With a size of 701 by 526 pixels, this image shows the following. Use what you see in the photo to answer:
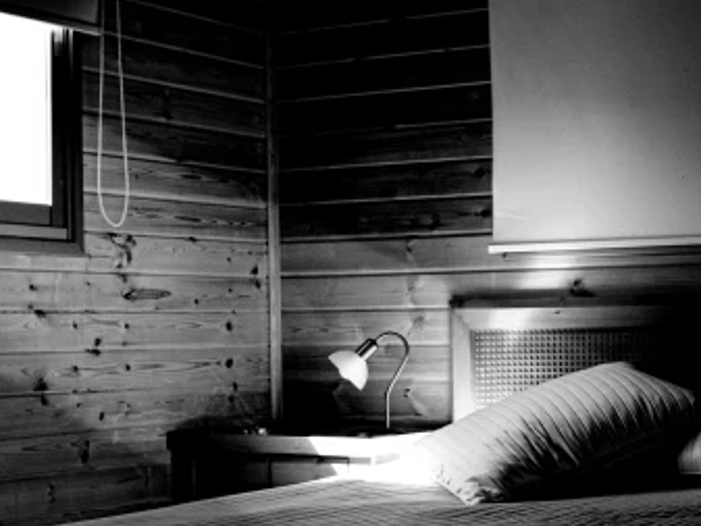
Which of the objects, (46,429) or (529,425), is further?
(46,429)

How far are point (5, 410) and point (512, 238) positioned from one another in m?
1.55

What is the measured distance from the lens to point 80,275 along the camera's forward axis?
401 cm

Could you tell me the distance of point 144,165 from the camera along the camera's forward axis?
14.0ft

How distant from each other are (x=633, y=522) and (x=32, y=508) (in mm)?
1908

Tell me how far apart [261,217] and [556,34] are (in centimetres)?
118

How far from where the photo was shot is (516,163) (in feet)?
13.9

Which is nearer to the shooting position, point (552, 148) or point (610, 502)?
point (610, 502)

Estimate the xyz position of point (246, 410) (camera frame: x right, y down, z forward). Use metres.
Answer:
(-0.34, 0.49, 4.61)

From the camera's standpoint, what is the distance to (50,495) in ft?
12.8

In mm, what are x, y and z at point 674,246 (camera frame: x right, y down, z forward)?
(919, -48, 3948)

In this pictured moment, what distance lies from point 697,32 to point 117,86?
167 centimetres

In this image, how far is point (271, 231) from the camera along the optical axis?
474 centimetres

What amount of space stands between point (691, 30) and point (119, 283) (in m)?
1.79

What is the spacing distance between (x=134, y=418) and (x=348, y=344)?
2.59 feet

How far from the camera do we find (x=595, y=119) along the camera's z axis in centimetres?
408

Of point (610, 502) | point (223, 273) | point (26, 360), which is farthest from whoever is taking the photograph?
point (223, 273)

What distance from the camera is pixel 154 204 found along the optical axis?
429 cm

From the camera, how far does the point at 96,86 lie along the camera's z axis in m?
4.11

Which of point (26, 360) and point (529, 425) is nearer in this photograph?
point (529, 425)

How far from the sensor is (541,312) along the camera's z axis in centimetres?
412

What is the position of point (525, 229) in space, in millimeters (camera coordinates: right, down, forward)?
(524, -99, 4202)

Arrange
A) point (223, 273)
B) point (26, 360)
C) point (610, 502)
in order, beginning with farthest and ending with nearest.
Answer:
point (223, 273) > point (26, 360) > point (610, 502)
